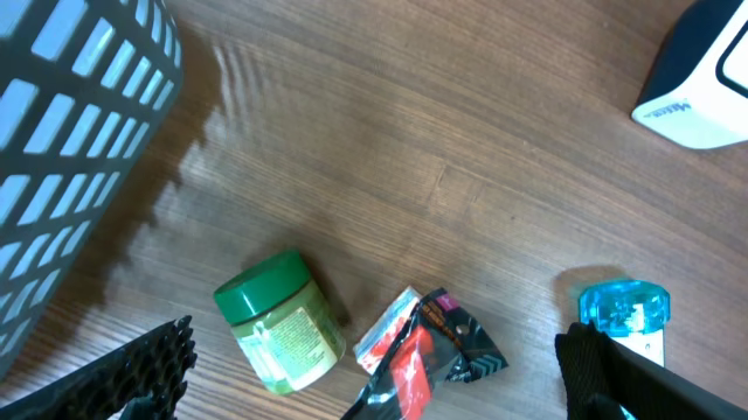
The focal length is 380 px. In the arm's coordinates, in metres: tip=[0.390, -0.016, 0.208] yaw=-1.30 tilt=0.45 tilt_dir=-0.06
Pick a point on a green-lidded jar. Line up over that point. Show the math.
Green-lidded jar: pixel (271, 302)
Spot straight below the gripper: (331, 242)
Error right in the image ≈ -0.041 m
Error up in the image ≈ -0.031 m
Image right, in the arm's axes = (cos(yaw), sin(yaw)) = (cos(-1.30), sin(-1.30)) = (0.267, -0.964)
Image up, in the arm's axes = (-sin(yaw), cos(yaw)) = (0.964, 0.267)
Move = error right * image right + error up * image up = -0.041 * (0.267, -0.964) + (-0.031) * (0.964, 0.267) = (-0.041, 0.031) m
Goal = tip + move = (0.390, -0.016) + (-0.041, 0.031) = (0.349, 0.015) m
Distance to move = sqrt((-0.041)^2 + 0.031^2) = 0.051 m
Lined up to begin with (within 0.02 m)? 0.051 >= 0.02, so no
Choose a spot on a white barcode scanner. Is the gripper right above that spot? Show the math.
White barcode scanner: pixel (692, 106)
Spot straight below the gripper: (331, 242)
Error right in the image ≈ 0.284 m
Error up in the image ≈ 0.113 m
Image right, in the arm's axes = (cos(yaw), sin(yaw)) = (cos(-1.30), sin(-1.30)) = (0.267, -0.964)
Image up, in the arm's axes = (-sin(yaw), cos(yaw)) = (0.964, 0.267)
Move = error right * image right + error up * image up = 0.284 * (0.267, -0.964) + 0.113 * (0.964, 0.267) = (0.185, -0.244) m
Goal = tip + move = (0.390, -0.016) + (0.185, -0.244) = (0.575, -0.260) m
Distance to move = sqrt(0.185^2 + (-0.244)^2) = 0.306 m
Lined up (within 0.02 m)? 0.306 >= 0.02, so no
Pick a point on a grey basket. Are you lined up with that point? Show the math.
Grey basket: pixel (91, 51)
Spot straight below the gripper: (331, 242)
Error right in the image ≈ -0.103 m
Error up in the image ≈ 0.094 m
Image right, in the arm's axes = (cos(yaw), sin(yaw)) = (cos(-1.30), sin(-1.30)) = (0.267, -0.964)
Image up, in the arm's axes = (-sin(yaw), cos(yaw)) = (0.964, 0.267)
Move = error right * image right + error up * image up = -0.103 * (0.267, -0.964) + 0.094 * (0.964, 0.267) = (0.063, 0.124) m
Goal = tip + move = (0.390, -0.016) + (0.063, 0.124) = (0.453, 0.108) m
Distance to move = sqrt(0.063^2 + 0.124^2) = 0.139 m
Lined up (within 0.02 m)? 0.139 >= 0.02, so no
